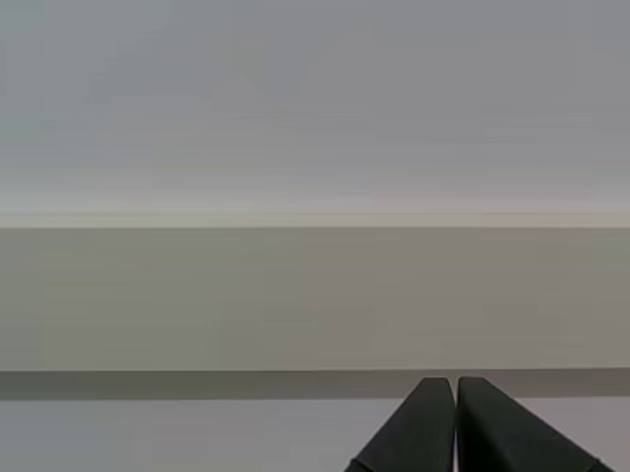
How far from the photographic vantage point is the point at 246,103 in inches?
17.98

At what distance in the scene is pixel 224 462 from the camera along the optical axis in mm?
552

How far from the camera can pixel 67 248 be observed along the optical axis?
1.576 ft

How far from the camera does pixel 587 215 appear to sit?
45.4cm

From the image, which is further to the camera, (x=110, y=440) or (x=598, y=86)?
(x=110, y=440)

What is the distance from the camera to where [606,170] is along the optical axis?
17.63 inches

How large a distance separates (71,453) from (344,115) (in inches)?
14.07

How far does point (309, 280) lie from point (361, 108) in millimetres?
123

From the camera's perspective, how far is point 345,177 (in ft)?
1.528

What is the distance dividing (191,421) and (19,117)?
0.257 m

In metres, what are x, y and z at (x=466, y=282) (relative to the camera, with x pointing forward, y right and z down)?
(0.462, 0.106, 0.032)

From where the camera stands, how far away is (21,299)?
0.496 m

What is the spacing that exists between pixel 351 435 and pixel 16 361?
0.848ft

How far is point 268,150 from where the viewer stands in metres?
0.465

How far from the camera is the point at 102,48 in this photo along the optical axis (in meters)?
0.454

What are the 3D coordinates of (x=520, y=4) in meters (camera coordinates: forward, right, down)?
(0.423, 0.130, -0.146)

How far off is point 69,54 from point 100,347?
0.204 meters

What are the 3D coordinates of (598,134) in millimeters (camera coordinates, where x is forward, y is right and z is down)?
(442, 191, -69)

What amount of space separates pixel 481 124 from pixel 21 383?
0.401 meters
